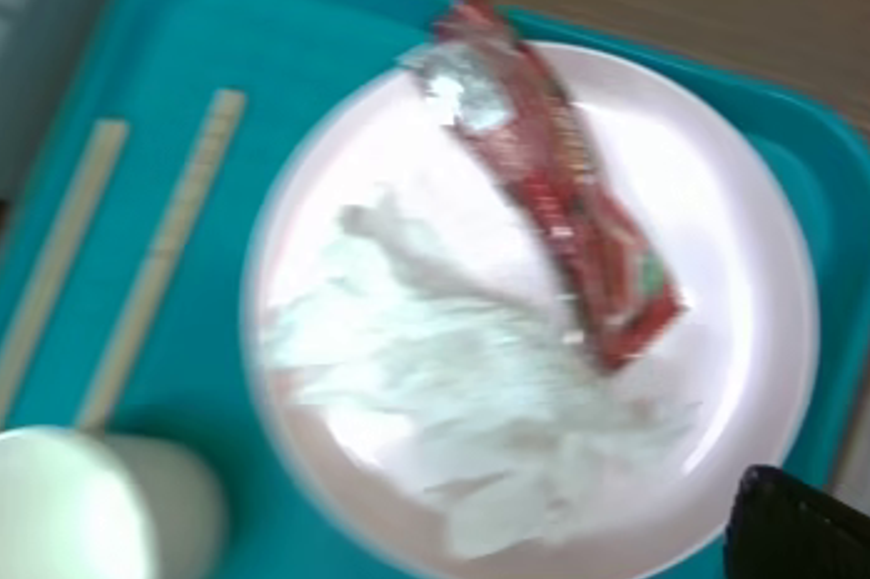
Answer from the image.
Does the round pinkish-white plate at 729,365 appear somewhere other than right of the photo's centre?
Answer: no
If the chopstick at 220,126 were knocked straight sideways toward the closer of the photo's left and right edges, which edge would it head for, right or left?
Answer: left
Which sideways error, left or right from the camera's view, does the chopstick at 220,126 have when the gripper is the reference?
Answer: left
